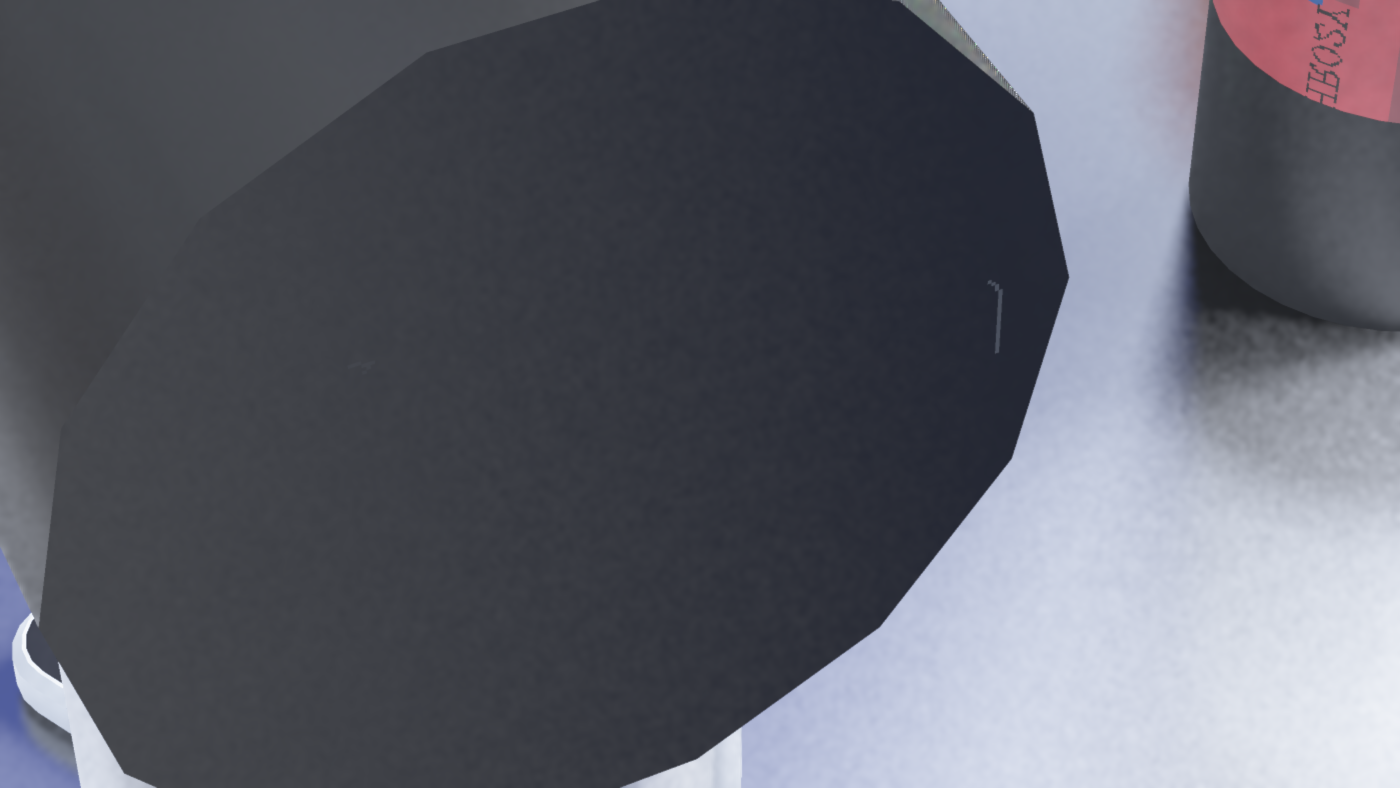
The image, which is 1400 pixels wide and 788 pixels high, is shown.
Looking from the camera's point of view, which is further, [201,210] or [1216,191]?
[1216,191]

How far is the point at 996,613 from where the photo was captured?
0.528 m

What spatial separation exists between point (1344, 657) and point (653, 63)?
28.3 cm

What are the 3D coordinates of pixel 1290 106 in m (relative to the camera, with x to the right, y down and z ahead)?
(0.085, -0.041, 0.549)

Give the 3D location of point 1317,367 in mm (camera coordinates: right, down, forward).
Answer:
(91, -4, 563)

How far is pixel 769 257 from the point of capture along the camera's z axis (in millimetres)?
278

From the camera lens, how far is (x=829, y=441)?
0.966 feet

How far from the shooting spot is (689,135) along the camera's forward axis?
266 mm

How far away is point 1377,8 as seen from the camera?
529 millimetres

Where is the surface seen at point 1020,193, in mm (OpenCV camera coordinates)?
(24, -15, 285)

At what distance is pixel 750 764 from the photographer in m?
0.508

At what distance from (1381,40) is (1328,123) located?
0.060 ft

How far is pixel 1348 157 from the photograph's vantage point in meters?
0.548

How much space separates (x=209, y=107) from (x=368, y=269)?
0.61 inches

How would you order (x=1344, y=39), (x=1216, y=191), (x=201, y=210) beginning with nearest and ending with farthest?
1. (x=201, y=210)
2. (x=1344, y=39)
3. (x=1216, y=191)

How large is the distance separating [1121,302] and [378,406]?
1.035 ft

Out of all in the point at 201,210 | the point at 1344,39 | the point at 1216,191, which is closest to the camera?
the point at 201,210

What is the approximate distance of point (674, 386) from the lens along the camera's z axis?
0.282m

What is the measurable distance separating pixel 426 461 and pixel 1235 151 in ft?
1.010

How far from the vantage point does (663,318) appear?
27.7 centimetres

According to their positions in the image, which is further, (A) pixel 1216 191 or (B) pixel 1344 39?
(A) pixel 1216 191

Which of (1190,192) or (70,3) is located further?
(1190,192)
